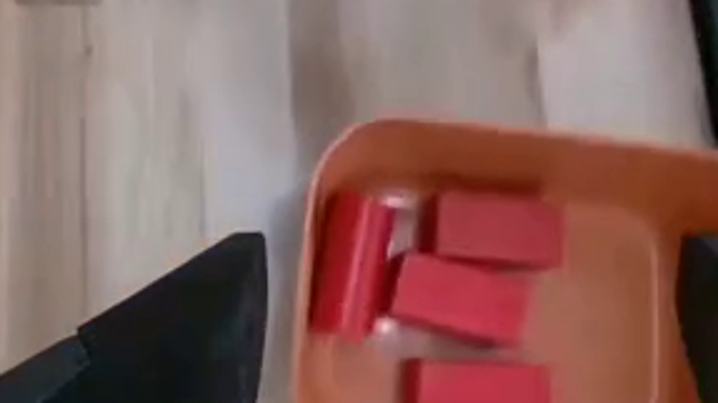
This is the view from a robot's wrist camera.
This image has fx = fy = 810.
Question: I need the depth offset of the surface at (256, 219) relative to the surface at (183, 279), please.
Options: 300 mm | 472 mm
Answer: 300 mm

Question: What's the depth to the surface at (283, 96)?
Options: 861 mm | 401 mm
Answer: 401 mm

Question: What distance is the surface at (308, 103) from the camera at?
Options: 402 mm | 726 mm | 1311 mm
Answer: 402 mm

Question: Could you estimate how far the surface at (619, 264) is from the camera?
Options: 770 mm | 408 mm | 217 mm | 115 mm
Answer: 408 mm

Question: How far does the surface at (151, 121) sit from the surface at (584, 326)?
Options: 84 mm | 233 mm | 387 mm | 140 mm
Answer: 233 mm

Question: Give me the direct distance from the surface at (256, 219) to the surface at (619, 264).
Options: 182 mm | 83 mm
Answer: 182 mm

